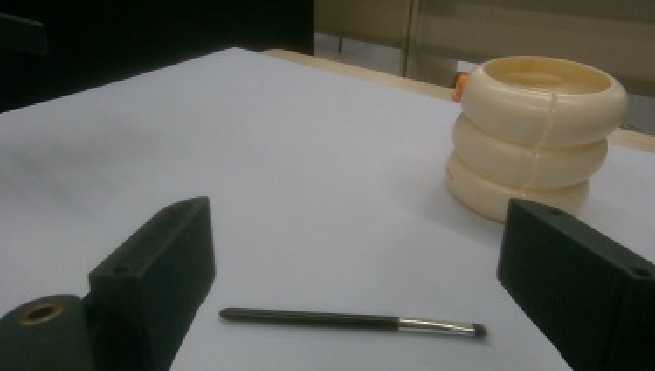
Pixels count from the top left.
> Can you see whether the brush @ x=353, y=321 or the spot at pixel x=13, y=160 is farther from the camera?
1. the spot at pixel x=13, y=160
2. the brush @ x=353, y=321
1
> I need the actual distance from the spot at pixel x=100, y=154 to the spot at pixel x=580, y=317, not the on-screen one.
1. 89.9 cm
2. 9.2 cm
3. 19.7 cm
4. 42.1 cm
4
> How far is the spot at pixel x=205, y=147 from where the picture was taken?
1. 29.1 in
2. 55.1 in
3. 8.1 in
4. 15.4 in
4
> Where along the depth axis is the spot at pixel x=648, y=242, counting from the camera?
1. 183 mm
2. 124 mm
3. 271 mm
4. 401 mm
3
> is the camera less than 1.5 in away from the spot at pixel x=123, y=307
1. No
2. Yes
1
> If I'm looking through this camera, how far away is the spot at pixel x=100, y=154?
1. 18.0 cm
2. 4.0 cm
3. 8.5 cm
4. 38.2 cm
4
